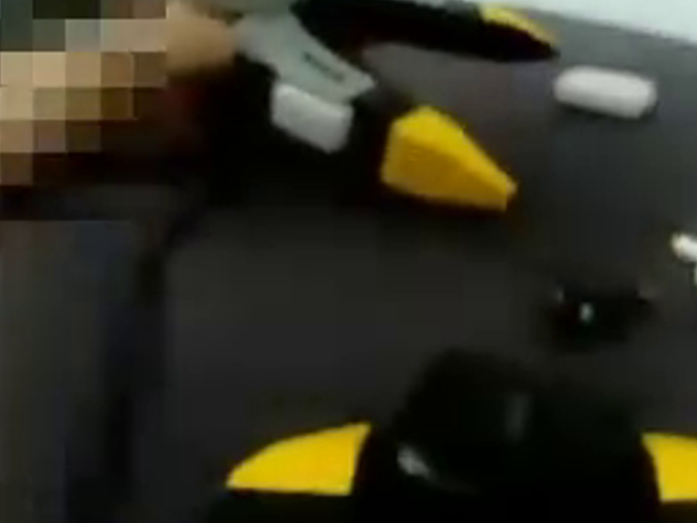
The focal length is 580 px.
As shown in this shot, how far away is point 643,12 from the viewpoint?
23.00 inches

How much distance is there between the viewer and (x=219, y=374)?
0.524 feet

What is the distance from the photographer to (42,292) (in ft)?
0.655

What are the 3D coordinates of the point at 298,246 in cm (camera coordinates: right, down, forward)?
(-1.9, -0.5, 21.6)

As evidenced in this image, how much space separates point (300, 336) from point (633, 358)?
0.313ft

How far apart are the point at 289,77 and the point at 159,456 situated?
0.498 ft

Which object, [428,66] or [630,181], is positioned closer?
[630,181]

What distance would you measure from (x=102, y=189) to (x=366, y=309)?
170 millimetres

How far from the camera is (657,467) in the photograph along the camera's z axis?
8.8 centimetres

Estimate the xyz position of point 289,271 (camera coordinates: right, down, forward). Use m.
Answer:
(-0.021, 0.004, 0.202)

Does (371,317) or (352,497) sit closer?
(352,497)

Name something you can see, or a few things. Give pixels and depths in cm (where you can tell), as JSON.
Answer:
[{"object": "small black earphone", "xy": [589, 314], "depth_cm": 15.7}, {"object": "black case", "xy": [502, 415]}]

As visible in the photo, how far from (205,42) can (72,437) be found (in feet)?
0.586

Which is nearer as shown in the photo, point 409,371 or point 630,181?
point 409,371

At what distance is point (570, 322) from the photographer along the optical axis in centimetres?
15.9

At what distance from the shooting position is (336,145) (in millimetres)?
224

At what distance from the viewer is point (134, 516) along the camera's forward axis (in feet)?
0.392

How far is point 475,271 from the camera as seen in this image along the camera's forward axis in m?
0.191
